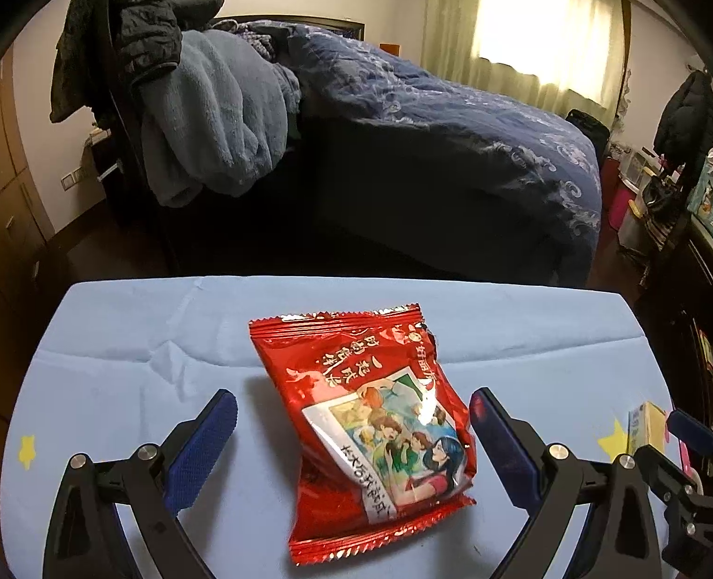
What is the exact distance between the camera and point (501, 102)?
42.08 inches

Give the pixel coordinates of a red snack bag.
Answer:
(370,423)

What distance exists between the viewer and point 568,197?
1.100 ft

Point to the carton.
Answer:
(646, 427)

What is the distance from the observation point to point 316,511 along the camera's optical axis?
0.075 metres

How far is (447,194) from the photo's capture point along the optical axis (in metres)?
0.469

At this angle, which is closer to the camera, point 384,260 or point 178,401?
point 178,401

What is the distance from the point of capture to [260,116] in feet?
1.391

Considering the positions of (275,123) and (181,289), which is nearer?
(181,289)

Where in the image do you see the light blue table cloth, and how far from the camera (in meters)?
[122, 362], 0.131 meters

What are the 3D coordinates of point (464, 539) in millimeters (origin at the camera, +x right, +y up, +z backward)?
(49, -110, -84)

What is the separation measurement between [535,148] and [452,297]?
1.243 feet

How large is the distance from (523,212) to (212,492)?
49.2cm

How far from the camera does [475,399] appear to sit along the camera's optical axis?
0.102 m

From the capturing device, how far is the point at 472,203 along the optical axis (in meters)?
0.447

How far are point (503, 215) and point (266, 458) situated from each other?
1.517ft

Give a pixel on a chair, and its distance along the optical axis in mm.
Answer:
(192, 104), 317 mm

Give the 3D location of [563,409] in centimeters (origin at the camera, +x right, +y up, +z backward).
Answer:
(12.8, -7.1, -13.0)

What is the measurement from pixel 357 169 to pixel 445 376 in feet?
1.705

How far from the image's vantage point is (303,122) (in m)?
0.567
